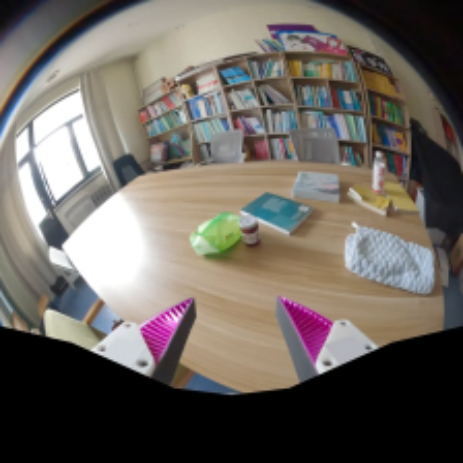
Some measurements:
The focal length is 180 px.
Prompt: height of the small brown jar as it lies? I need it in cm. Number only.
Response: 9.1

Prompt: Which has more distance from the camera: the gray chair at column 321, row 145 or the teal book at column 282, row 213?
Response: gray chair

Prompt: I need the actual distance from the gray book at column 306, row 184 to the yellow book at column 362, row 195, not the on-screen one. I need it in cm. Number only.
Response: 26.8

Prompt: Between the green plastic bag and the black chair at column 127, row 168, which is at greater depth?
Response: black chair

